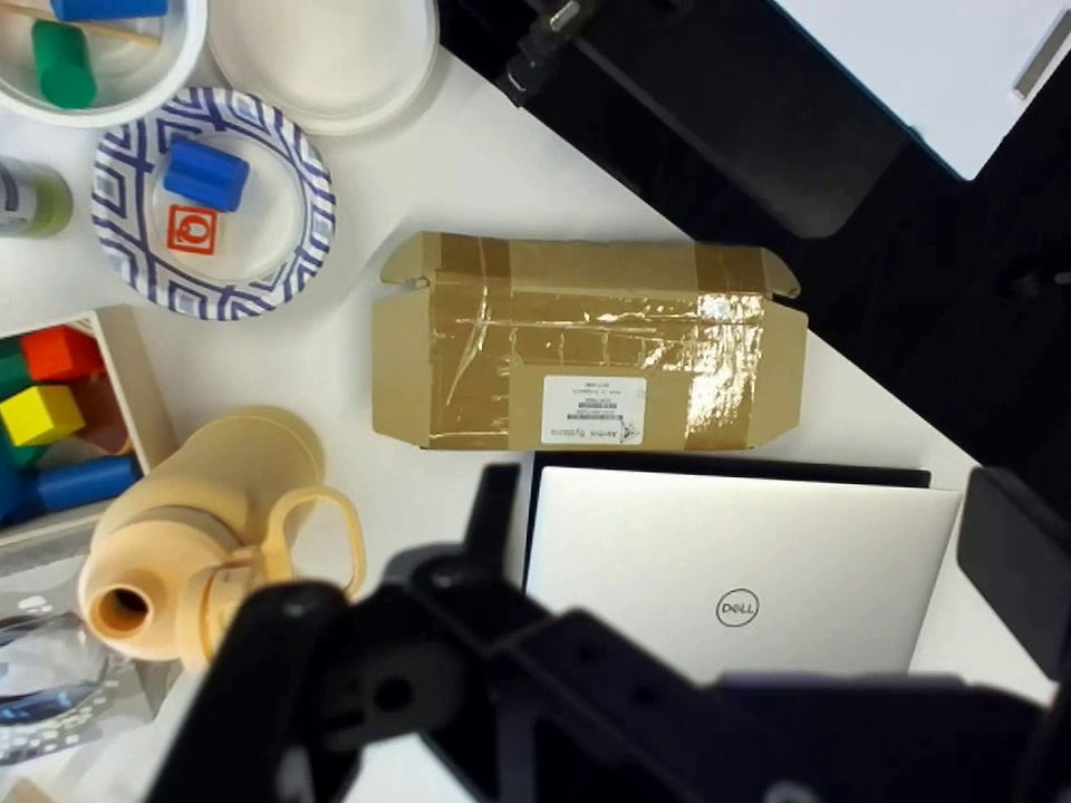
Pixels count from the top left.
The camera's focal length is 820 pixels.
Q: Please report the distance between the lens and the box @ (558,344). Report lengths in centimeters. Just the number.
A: 53.6
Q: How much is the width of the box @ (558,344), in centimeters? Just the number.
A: 14.2
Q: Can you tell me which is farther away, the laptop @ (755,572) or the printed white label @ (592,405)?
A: laptop
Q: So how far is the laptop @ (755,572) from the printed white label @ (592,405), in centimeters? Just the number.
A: 20.8
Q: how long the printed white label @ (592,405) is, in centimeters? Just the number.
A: 7.2
